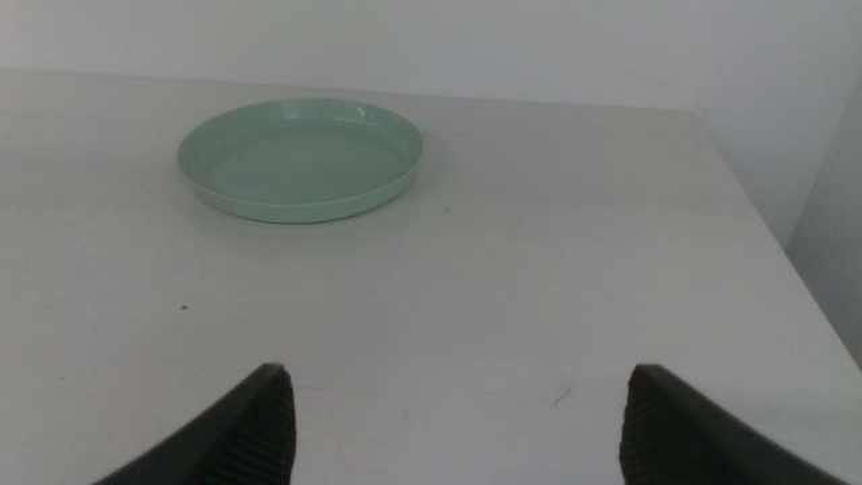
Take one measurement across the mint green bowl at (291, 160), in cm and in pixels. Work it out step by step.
True size ≈ 17.6 cm
Opposite edges: (179, 160), (418, 160)
Size in pixels = 418 − 179 = 239 px
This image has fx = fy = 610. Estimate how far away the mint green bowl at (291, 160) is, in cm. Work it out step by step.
Depth = focal length × true size ÷ size in pixels = 610 × 17.6 ÷ 239 = 44.9 cm
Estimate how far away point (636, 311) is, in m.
0.355
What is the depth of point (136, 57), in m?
0.615
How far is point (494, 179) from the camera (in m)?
0.476
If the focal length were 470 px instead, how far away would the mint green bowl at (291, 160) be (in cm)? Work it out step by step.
Depth = focal length × true size ÷ size in pixels = 470 × 17.6 ÷ 239 = 34.6 cm
